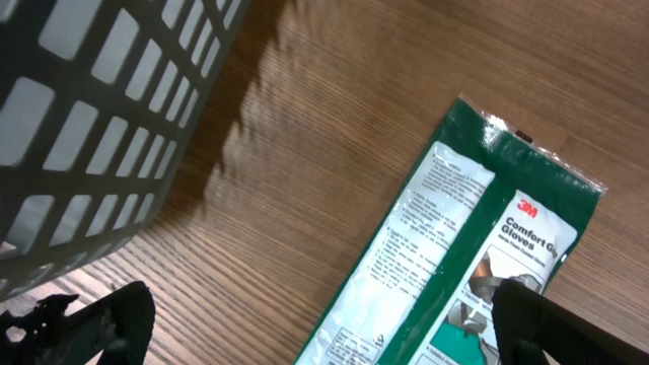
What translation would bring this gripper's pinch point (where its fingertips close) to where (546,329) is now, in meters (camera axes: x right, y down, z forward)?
(0.049, -0.002, -0.024)

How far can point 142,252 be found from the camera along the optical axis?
25.6cm

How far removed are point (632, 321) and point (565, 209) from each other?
0.341 feet

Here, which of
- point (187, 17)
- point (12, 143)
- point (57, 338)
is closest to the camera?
point (57, 338)

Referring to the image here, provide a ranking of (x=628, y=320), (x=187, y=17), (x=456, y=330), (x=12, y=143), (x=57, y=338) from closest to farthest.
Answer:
(x=57, y=338)
(x=12, y=143)
(x=187, y=17)
(x=456, y=330)
(x=628, y=320)

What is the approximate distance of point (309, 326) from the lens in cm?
25.4

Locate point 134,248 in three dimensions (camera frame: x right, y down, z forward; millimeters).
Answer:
(-150, 51, 256)

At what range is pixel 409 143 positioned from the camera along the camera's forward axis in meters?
0.263

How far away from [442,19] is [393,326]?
9.69 inches

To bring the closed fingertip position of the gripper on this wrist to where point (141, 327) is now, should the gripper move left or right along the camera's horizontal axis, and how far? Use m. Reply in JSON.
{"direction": "left", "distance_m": 0.049}

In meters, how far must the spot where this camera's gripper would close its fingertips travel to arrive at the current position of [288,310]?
0.174

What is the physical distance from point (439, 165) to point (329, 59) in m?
0.122

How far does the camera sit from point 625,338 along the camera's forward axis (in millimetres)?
255

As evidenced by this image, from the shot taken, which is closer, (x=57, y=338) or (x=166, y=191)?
(x=57, y=338)

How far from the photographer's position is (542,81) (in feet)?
0.878

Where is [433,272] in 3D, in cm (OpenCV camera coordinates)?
(7.9, 6.5, 24.1)

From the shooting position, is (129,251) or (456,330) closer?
(456,330)

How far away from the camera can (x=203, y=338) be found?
25.3 cm

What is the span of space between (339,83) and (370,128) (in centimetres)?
4.4

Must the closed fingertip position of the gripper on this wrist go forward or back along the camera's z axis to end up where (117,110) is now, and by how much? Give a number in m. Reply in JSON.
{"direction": "forward", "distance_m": 0.051}

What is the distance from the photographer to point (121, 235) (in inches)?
8.17

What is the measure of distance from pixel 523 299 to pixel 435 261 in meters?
0.166

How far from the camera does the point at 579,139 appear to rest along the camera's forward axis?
0.265 m

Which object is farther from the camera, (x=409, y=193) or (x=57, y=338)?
(x=409, y=193)

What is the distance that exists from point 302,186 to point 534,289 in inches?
7.41

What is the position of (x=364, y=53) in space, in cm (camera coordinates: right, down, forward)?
(3.1, -10.6, 26.7)

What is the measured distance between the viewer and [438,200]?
0.247 m
